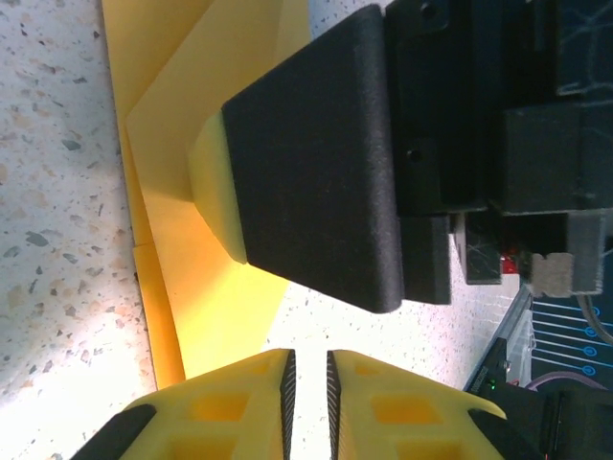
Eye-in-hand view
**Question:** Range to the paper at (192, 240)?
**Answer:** That's 5.1 inches.

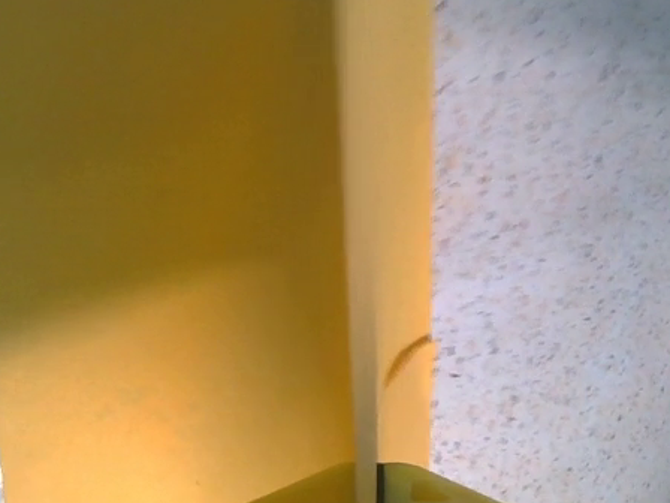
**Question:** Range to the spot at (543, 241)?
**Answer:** That's 8.3 inches.

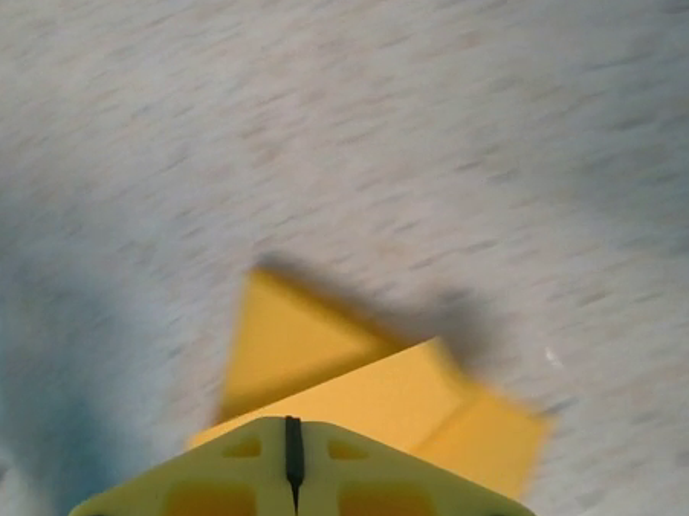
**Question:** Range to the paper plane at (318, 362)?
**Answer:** That's 6.8 inches.

